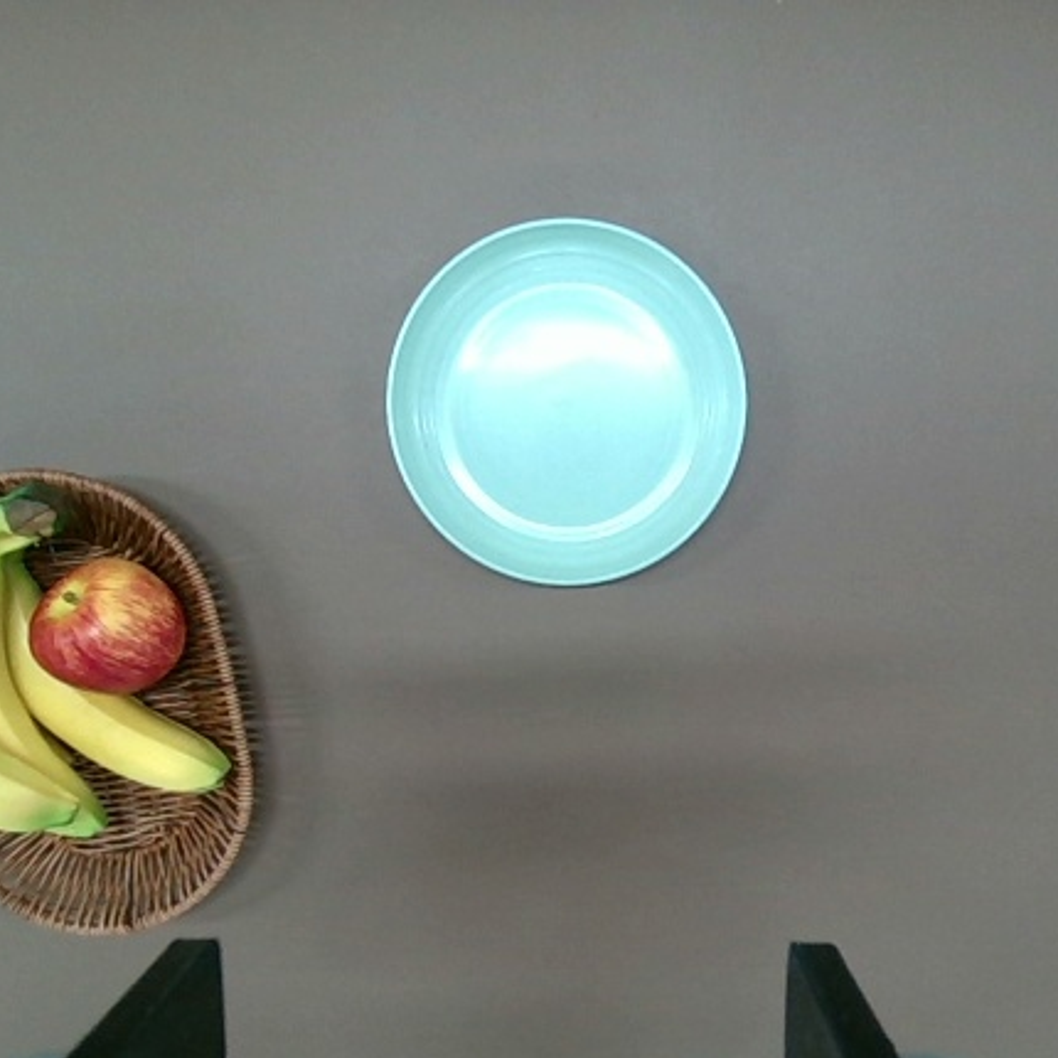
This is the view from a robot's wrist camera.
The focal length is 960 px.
Q1. Disregarding distance from the camera, which is smaller: the plate at (564, 382) or the red apple?
A1. red apple

Q2. Picture-wise, does getting the red apple to the plate at (564, 382) require moving it down or up?
A2. up

Q3. Using the basket at (126, 879) as the origin, is the plate at (564, 382) up or down along the image's vertical axis?
A3. up

Q4. To put the basket at (126, 879) where the plate at (564, 382) is, should it go right or left in the photo?
A4. right

Q5. In the frame, is the plate at (564, 382) to the right or to the left of the red apple?
A5. right

